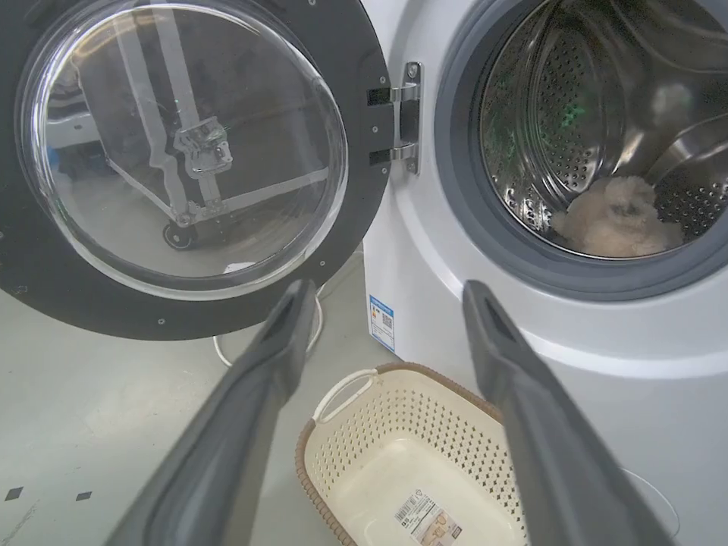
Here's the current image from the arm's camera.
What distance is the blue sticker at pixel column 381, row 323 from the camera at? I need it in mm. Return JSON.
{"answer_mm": 737}
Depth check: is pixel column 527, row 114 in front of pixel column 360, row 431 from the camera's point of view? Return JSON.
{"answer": false}
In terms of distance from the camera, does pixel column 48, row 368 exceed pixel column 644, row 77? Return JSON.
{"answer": true}
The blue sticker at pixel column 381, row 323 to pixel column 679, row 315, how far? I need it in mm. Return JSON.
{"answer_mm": 487}
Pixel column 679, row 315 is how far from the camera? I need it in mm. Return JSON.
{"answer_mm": 332}
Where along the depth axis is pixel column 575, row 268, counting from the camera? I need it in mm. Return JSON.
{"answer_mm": 421}
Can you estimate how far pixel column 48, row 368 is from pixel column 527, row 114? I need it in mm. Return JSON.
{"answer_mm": 1152}
